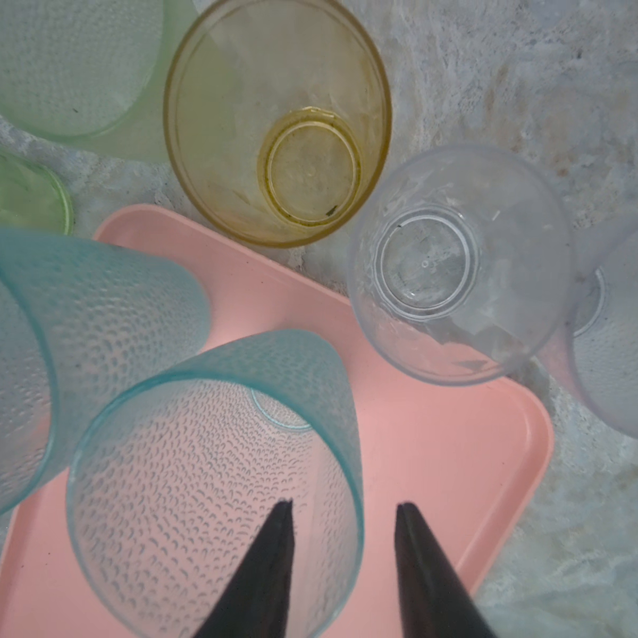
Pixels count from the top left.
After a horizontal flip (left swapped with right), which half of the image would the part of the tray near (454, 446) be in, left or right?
Left.

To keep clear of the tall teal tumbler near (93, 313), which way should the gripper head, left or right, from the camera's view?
Right.

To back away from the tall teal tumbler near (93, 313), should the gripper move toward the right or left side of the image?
Right.

